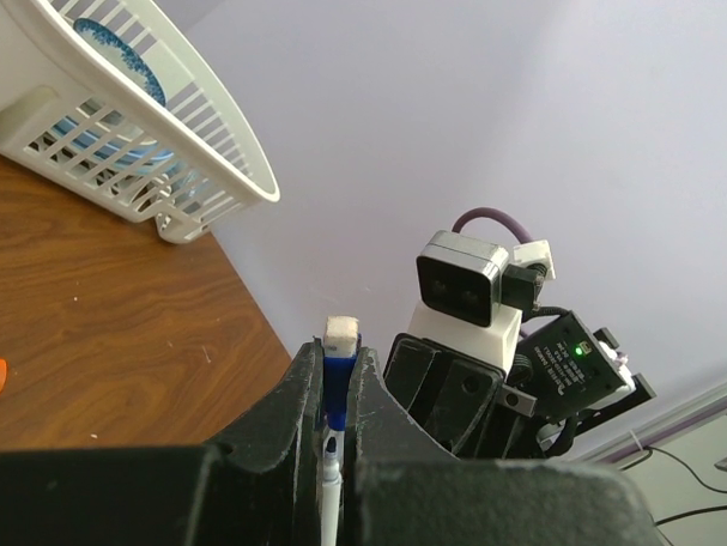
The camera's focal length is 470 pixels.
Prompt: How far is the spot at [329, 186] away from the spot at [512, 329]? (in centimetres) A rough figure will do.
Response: Roughly 63 centimeters

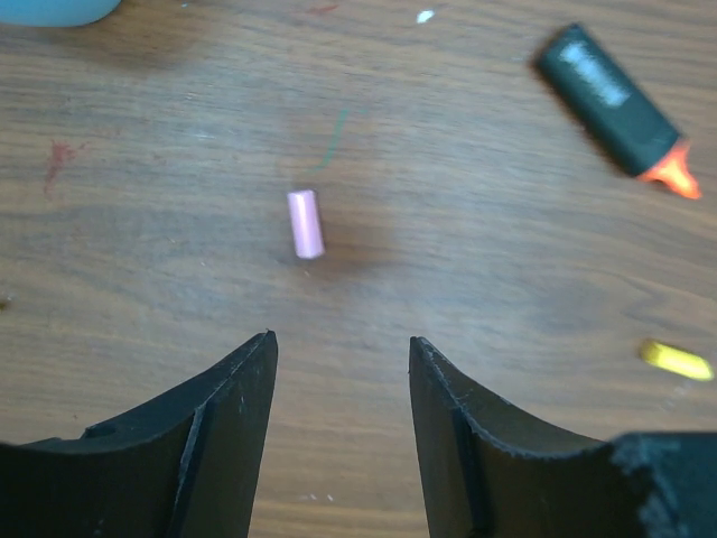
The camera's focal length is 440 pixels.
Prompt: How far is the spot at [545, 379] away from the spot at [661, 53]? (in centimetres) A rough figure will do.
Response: Roughly 17 centimeters

